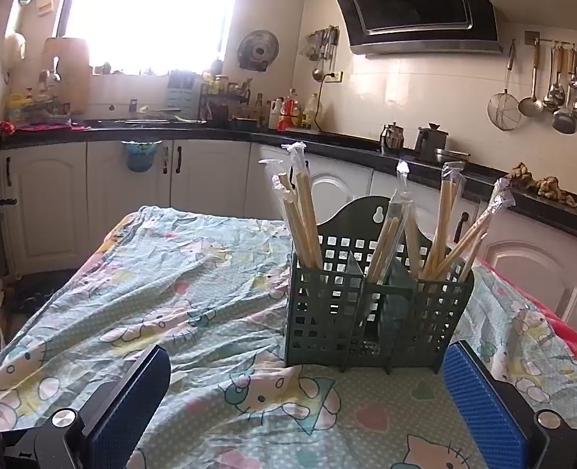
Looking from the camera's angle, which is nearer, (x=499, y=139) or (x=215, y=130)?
(x=499, y=139)

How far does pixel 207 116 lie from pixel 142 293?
1.83 meters

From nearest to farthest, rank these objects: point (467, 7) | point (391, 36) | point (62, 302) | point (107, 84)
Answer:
point (62, 302) → point (467, 7) → point (391, 36) → point (107, 84)

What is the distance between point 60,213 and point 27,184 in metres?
0.21

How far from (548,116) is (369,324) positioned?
1.27 m

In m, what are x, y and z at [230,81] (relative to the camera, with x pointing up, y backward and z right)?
(1.013, -2.037, -0.388)

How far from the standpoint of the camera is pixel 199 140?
1553 mm

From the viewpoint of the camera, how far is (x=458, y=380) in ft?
0.30

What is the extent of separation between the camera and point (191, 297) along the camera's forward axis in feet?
1.36

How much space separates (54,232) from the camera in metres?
1.27

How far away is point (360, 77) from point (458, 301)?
5.949ft

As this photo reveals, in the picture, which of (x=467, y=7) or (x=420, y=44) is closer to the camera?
(x=467, y=7)

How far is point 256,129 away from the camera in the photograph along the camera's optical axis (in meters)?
1.93

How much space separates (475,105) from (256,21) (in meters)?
1.58

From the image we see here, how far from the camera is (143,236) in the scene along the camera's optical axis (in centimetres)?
59.3

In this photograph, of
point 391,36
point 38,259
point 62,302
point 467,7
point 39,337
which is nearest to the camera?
point 39,337

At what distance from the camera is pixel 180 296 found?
0.41 metres

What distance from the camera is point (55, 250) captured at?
1297mm

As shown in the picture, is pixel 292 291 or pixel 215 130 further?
pixel 215 130

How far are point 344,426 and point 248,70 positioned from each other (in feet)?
7.46

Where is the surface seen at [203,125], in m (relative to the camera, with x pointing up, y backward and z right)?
(0.639, -1.861, -0.495)

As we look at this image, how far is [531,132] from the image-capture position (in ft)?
3.44

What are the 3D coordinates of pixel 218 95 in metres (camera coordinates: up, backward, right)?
(0.885, -1.987, -0.450)
